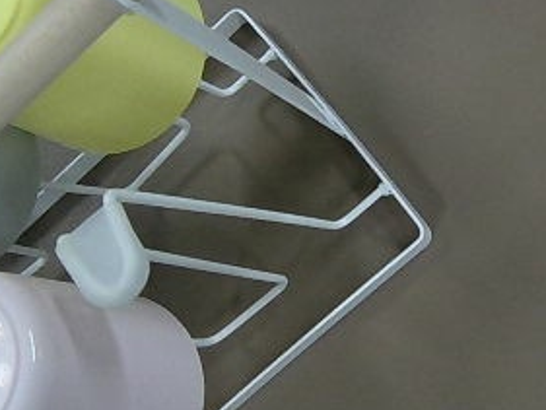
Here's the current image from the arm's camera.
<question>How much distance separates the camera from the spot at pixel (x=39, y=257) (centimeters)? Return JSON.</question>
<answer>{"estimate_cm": 41.7}</answer>
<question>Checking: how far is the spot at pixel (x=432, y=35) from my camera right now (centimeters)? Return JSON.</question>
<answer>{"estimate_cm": 37.3}</answer>
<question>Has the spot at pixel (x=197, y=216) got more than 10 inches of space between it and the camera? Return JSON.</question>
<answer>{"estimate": true}</answer>
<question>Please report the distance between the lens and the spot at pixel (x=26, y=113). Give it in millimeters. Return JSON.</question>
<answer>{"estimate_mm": 287}</answer>
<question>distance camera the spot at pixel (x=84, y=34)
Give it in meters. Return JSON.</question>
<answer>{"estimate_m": 0.228}</answer>
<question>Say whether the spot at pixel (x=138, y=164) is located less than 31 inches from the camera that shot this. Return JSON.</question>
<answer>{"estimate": true}</answer>
